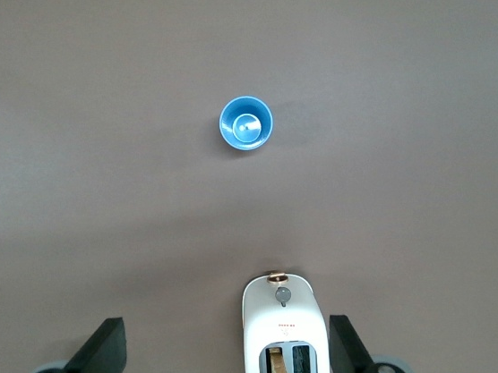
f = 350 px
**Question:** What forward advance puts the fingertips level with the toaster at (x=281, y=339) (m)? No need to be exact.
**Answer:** Roughly 0.33m.

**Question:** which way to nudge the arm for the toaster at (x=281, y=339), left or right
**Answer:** Right.

